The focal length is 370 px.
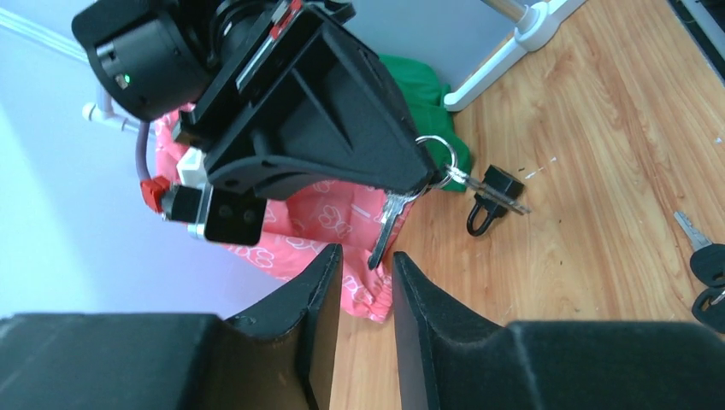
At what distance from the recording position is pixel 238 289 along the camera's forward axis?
0.752 m

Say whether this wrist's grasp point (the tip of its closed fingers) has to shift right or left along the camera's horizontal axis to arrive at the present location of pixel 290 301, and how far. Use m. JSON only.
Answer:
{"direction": "left", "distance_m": 0.018}

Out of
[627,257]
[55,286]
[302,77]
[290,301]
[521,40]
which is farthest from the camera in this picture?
[55,286]

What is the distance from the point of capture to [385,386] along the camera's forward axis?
532 millimetres

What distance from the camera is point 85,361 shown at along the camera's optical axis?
0.032 metres

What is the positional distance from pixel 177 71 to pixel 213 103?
0.058 metres

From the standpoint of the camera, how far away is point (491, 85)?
22.84 inches

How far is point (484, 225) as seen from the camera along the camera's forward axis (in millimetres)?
450

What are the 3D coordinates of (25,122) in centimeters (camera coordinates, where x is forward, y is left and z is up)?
(64.8, 61.0, 15.3)

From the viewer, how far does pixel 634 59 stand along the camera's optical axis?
0.361m

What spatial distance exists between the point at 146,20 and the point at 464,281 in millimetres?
410

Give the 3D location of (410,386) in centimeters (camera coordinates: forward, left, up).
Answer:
(7.8, -0.9, -3.8)

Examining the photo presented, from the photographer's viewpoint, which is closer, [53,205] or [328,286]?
[328,286]

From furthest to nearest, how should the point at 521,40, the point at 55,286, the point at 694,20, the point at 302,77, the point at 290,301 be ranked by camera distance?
the point at 55,286, the point at 521,40, the point at 694,20, the point at 302,77, the point at 290,301

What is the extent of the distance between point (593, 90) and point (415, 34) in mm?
383

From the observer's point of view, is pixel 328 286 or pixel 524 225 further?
pixel 524 225

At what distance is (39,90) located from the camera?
669 millimetres

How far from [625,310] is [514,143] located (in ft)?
0.840

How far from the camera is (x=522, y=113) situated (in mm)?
488

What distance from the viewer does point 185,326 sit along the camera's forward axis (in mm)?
34

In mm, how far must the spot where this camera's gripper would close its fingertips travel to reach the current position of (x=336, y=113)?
62

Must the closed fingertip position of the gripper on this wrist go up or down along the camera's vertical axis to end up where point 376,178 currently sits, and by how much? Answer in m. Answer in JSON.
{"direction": "up", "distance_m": 0.030}

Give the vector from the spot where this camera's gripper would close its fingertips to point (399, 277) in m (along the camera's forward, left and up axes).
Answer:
(-0.039, -0.010, -0.002)

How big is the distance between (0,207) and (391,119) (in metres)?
0.769

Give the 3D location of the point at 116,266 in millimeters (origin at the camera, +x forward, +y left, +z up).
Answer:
(656, 453, -103)

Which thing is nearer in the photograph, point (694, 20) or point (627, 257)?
point (627, 257)

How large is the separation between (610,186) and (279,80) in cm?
31.3
